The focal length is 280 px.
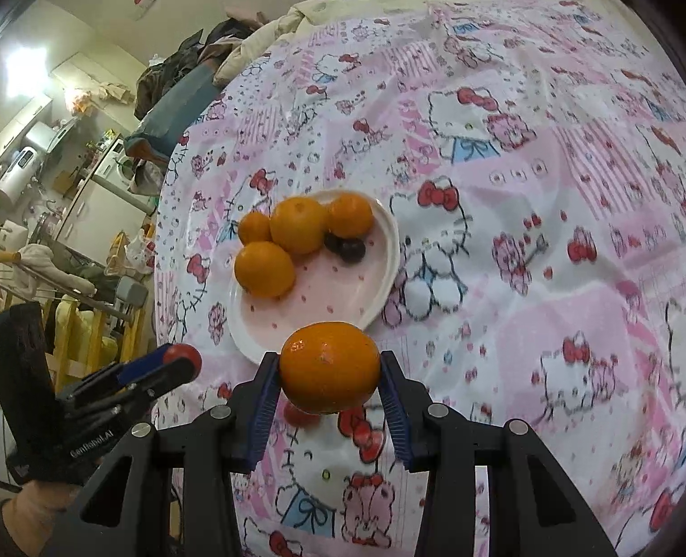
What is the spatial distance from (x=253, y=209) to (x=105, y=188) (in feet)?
8.45

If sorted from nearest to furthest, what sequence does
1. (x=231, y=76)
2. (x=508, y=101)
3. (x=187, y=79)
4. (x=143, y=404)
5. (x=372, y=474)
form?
(x=143, y=404) → (x=372, y=474) → (x=508, y=101) → (x=187, y=79) → (x=231, y=76)

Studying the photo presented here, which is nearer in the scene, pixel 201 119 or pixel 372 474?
pixel 372 474

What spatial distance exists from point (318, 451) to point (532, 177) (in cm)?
29.9

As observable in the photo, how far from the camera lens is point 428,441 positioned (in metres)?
0.06

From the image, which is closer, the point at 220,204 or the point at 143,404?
the point at 143,404

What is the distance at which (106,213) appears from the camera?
179.0 centimetres

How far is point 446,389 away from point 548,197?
0.584 feet

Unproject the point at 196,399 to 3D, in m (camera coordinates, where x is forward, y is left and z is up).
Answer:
(0.272, 0.172, -0.142)

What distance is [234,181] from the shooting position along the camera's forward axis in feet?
1.39

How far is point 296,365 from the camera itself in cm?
10.0

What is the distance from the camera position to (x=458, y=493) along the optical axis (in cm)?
4.3

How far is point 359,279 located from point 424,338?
86 millimetres

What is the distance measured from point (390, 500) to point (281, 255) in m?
0.23

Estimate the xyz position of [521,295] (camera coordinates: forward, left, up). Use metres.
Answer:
(0.182, -0.138, -0.012)

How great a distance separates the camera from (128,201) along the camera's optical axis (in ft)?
6.56

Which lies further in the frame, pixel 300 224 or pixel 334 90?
pixel 334 90

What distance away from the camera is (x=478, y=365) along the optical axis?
169mm

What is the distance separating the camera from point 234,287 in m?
0.30

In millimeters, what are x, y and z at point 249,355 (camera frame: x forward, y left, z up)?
(240, 87, -71)

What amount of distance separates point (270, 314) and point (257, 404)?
0.708 feet

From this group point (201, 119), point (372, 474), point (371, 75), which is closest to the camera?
point (372, 474)

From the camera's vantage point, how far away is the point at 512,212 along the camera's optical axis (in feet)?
0.64
